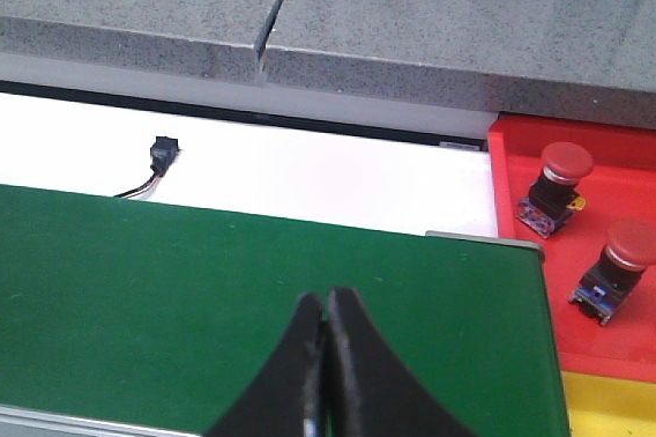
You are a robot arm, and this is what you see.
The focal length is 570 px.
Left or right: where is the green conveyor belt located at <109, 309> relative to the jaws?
Compared with the jaws, the green conveyor belt located at <109, 309> is off to the left.
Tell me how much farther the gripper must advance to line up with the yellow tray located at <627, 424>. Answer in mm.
The approach depth from the fingertips to the yellow tray located at <627, 424> is about 193 millimetres.
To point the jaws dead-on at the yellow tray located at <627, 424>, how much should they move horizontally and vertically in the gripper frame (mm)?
The in-plane displacement from the gripper axis to the yellow tray located at <627, 424> amounts to 191 millimetres right and 204 millimetres down.
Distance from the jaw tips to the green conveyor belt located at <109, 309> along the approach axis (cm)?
The axial distance from the jaws to the green conveyor belt located at <109, 309> is 19.0 centimetres.
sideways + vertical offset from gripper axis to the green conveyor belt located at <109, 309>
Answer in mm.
Aligning the claw with the green conveyor belt located at <109, 309> in the gripper's frame takes 130 millimetres left and 118 millimetres down.
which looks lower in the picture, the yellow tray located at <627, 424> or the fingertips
The yellow tray located at <627, 424> is lower in the picture.
